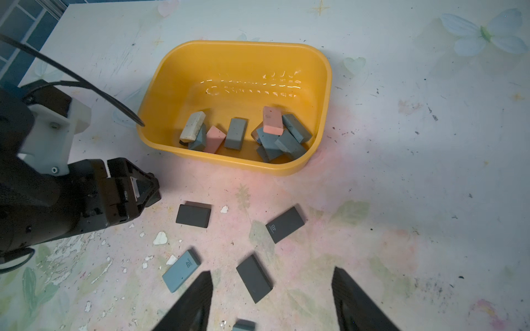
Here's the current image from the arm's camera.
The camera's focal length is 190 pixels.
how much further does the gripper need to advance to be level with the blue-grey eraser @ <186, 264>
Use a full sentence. In the pointing direction, the distance still to close between the jaws and the blue-grey eraser @ <186, 264> is 10.3 centimetres.
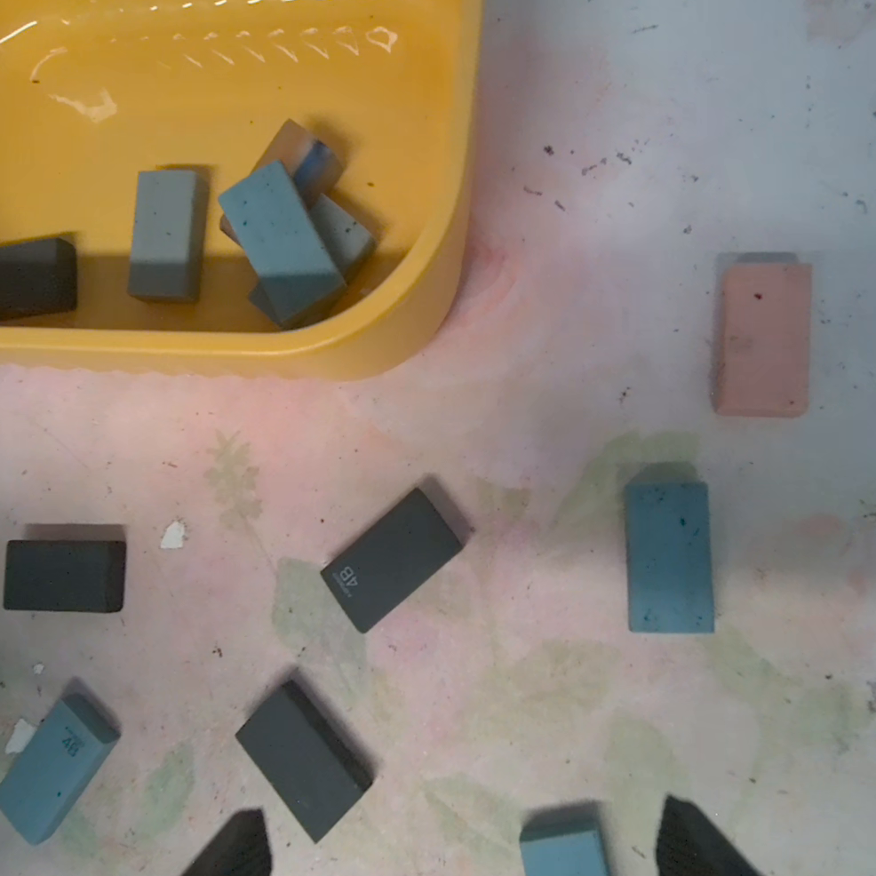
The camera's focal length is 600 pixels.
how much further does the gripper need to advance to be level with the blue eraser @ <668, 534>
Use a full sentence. In the pointing direction, the distance still to close between the jaws and the blue eraser @ <668, 534> is 10.0 centimetres.
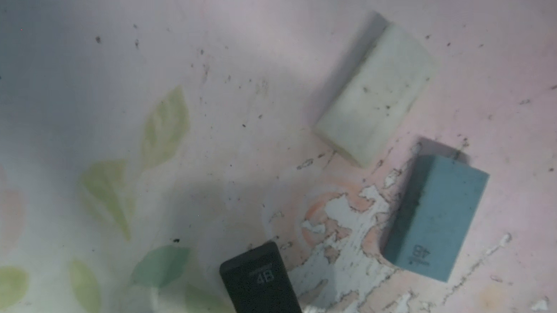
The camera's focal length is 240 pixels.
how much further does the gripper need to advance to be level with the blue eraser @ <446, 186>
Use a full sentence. In the pointing direction, the distance still to close between the jaws and the blue eraser @ <446, 186> is 1.8 centimetres.
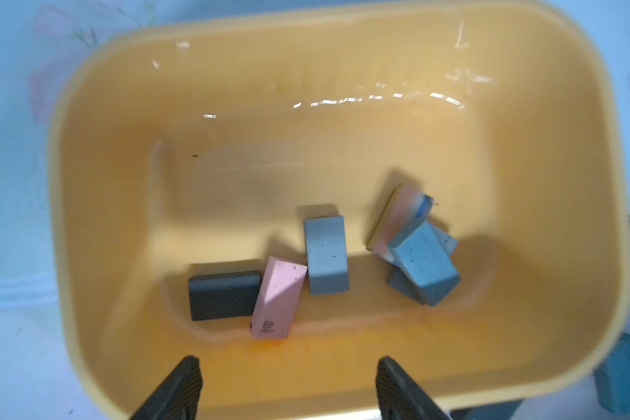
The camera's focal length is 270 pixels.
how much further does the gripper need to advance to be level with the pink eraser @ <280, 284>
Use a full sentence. In the pointing direction, the distance still to close between the jaws and the pink eraser @ <280, 284> is 5.6 centimetres.
